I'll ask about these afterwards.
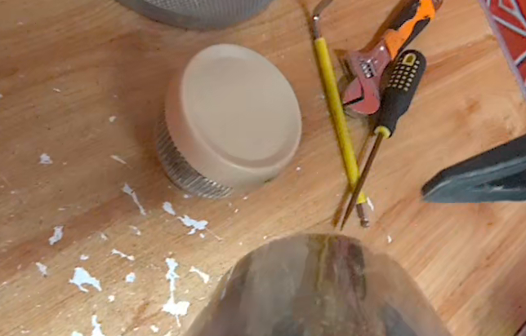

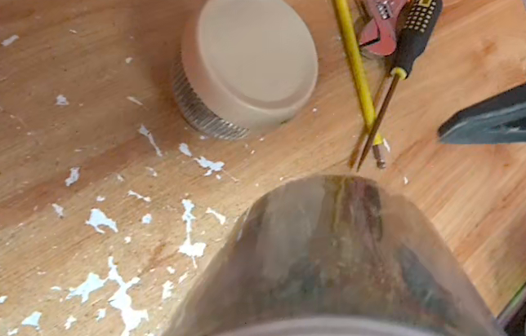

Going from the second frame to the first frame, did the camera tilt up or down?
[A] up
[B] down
[A]
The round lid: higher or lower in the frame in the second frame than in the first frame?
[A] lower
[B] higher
[B]
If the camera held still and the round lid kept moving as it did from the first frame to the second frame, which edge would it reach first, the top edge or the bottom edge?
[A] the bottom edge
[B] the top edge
[B]
